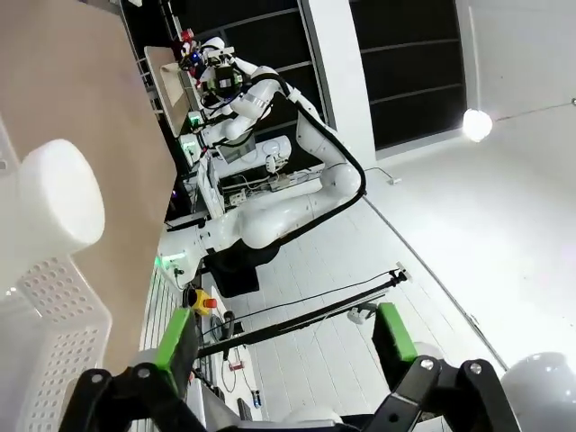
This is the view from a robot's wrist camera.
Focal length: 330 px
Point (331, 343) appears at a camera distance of 280.6cm.
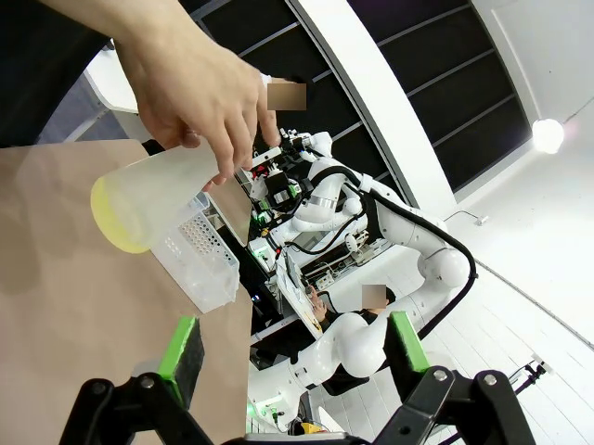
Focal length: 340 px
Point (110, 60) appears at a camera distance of 99.7cm.
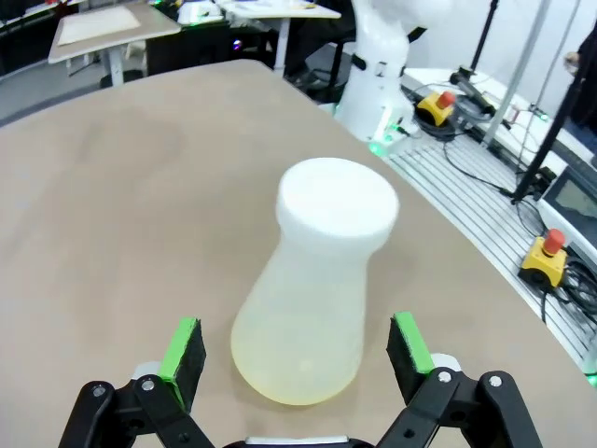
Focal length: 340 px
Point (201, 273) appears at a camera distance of 30.4cm.
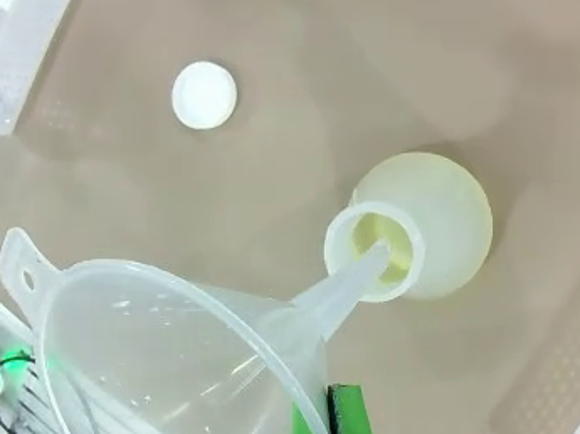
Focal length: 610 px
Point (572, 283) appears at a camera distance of 40.1cm.
